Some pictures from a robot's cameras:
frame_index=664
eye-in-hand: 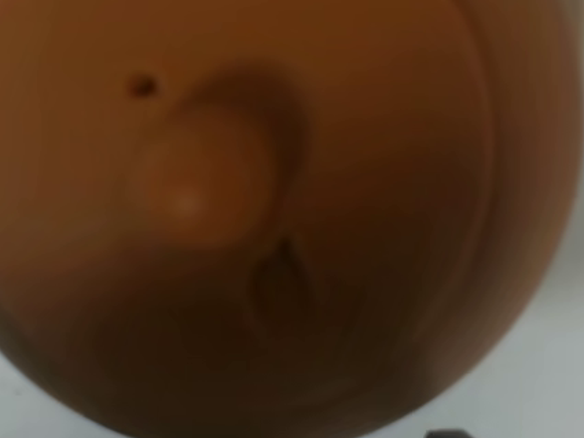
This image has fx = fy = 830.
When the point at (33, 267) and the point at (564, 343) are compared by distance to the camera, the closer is the point at (33, 267).
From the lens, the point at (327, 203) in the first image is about 3.4 inches away.
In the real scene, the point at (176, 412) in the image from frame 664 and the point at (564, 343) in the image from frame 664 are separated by 3.9 inches, point to point.
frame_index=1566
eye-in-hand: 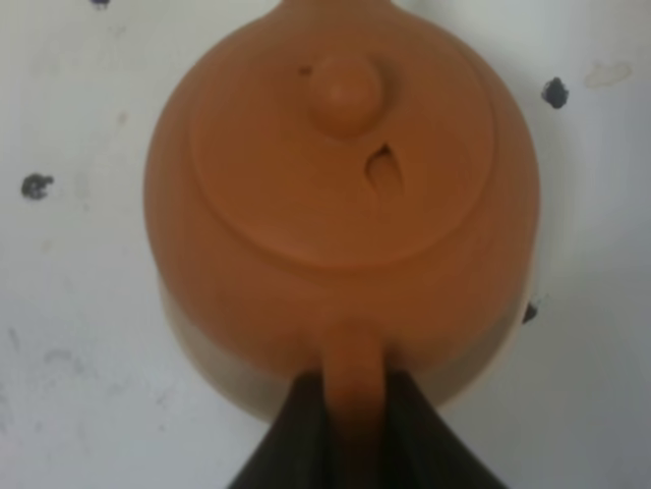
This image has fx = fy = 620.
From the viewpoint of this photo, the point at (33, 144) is 8.1 inches away.
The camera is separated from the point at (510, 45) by 7.8 inches.
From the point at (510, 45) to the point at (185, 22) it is 4.2 inches.
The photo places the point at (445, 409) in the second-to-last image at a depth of 6.8 inches.
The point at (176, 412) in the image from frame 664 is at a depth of 3.8 inches.
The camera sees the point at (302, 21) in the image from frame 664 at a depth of 3.4 inches.
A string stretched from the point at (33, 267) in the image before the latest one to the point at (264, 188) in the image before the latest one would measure 1.1 inches.
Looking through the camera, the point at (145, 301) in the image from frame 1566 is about 7.5 inches away.
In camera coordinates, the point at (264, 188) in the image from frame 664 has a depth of 3.3 inches.
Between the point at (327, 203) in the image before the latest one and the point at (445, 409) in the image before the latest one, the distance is 3.9 inches.
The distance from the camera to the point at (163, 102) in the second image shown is 8.1 inches.
